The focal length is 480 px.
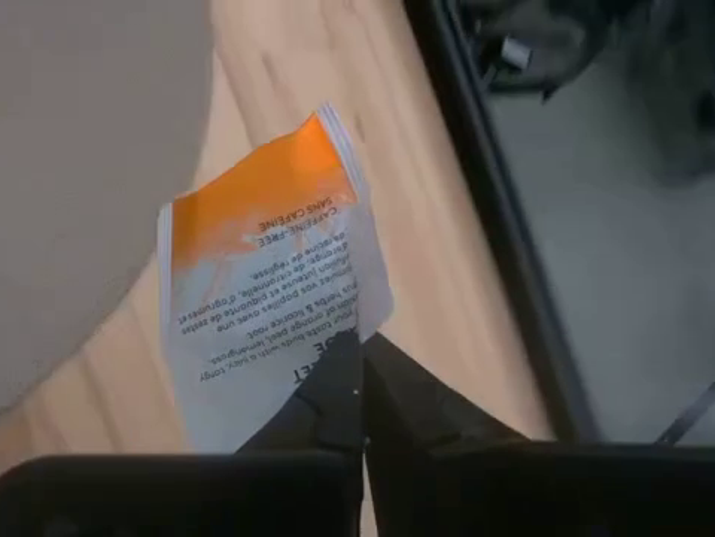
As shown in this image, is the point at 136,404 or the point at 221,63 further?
the point at 221,63

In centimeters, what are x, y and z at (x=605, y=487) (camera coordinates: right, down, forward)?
(1.8, 1.6, 3.7)

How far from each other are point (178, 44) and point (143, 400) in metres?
0.153

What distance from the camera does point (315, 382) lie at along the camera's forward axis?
7.8cm

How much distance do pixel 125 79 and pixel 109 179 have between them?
0.145 ft

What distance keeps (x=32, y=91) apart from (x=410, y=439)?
189 mm

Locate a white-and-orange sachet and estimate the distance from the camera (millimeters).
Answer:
[273,299], 114 millimeters

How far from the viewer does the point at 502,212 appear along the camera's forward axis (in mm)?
295

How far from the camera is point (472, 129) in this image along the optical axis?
0.292 metres

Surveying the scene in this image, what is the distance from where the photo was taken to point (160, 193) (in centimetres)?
19.3

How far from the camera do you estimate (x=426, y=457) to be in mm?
62

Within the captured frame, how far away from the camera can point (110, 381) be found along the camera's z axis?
0.565ft

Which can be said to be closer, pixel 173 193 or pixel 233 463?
pixel 233 463

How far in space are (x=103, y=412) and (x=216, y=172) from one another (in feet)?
0.354

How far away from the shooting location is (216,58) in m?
0.219

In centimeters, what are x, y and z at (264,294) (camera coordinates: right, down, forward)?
(-2.2, 0.6, 11.4)

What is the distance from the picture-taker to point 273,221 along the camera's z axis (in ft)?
0.379

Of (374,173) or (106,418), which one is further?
(374,173)
